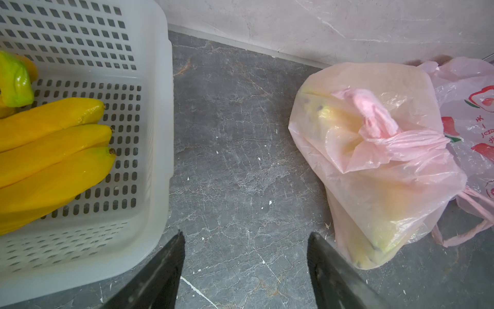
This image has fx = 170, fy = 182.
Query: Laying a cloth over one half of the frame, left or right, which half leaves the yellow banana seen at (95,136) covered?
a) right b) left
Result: b
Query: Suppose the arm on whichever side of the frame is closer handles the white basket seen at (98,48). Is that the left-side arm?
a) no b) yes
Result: b
